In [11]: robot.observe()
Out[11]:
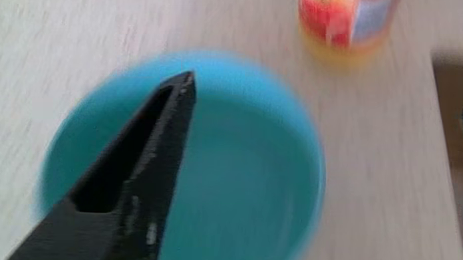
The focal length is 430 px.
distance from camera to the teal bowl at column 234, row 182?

around 8.9 inches

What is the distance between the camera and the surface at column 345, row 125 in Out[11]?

around 9.4 inches

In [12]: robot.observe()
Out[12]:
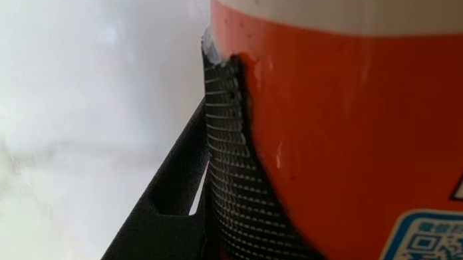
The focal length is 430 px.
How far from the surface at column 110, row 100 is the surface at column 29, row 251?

around 9.1 inches

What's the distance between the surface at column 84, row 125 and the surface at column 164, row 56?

around 4.1 inches

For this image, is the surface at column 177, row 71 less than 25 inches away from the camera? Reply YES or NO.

YES

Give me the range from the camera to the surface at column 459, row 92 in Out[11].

around 10.5 inches

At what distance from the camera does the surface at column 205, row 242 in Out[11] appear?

around 8.4 inches

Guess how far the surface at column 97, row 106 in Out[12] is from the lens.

around 15.9 inches

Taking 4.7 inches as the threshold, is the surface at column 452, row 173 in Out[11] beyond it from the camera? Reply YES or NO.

YES

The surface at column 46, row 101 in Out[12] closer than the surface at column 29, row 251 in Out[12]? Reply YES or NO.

YES

